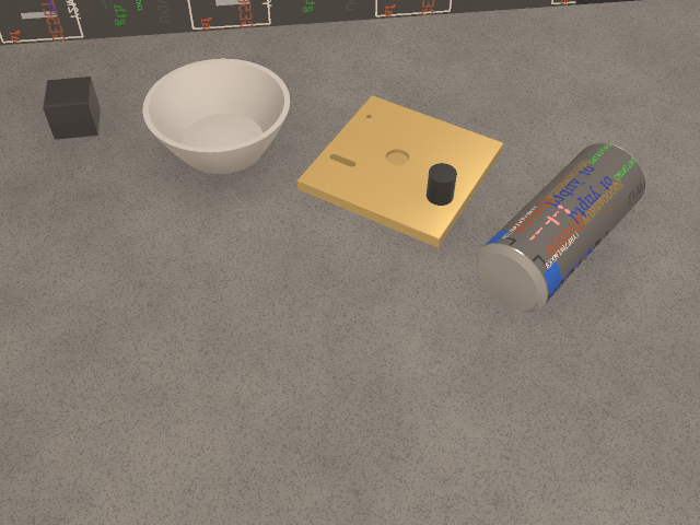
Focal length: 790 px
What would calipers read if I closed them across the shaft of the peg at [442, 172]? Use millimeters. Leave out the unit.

20

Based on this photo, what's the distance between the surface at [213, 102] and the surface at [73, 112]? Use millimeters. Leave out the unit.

107

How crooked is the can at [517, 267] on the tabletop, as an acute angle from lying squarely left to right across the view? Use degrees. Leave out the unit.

49

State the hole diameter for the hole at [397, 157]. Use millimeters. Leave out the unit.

18

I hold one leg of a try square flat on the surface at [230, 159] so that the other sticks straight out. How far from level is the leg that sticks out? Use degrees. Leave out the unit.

26

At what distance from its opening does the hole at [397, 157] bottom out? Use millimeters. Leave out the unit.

4

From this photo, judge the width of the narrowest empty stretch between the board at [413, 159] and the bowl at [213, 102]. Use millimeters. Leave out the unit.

33

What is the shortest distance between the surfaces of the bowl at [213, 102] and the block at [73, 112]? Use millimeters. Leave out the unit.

47

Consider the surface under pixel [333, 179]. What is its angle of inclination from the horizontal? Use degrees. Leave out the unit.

0

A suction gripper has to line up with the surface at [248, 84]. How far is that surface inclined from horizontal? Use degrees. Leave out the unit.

63

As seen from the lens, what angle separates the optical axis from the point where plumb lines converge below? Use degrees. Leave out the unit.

40

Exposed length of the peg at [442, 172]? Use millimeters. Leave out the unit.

23

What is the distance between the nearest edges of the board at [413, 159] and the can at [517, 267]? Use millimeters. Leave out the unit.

38

